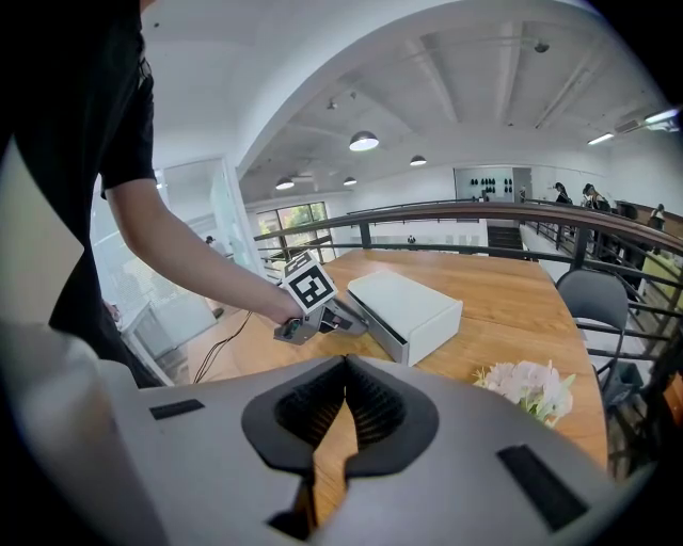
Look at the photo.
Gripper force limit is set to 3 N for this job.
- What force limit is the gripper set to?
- 3 N
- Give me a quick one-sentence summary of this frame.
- A person in a black short-sleeved top holds a gripper with a black-and-white tag cube against a white box on a wooden table, with pale flowers nearby and a railing overlooking a large bright room behind.
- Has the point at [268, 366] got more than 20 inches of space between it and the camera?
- No.
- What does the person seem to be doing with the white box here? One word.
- Opening
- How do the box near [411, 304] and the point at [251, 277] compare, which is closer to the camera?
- The point at [251, 277].
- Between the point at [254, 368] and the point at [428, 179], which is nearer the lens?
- The point at [254, 368].
